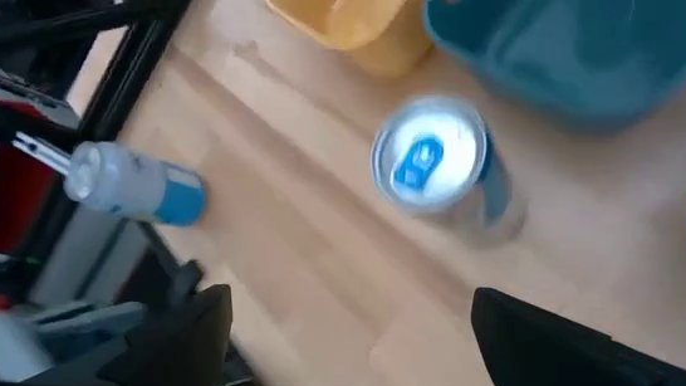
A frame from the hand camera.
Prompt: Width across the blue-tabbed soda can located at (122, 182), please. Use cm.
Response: Around 6.0 centimeters across.

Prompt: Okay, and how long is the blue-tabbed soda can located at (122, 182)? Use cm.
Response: around 12.8 centimeters

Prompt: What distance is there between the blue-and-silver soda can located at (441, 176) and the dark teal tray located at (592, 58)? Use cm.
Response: The distance is about 17.8 centimeters.

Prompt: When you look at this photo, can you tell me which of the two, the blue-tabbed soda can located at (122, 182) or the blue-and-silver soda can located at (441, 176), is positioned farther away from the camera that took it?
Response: The blue-tabbed soda can lies farther out.

